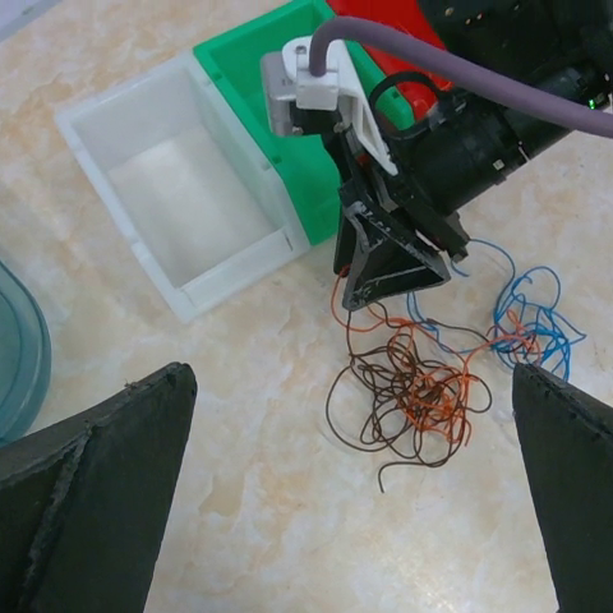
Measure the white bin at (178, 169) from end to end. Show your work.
True size ≈ 18.3 cm
Endpoints: (126, 83), (248, 283)
Size in the image = √((248 − 126)² + (283 − 83)²) = 234 px
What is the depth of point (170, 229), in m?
0.48
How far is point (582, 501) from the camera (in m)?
0.10
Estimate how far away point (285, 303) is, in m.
0.47
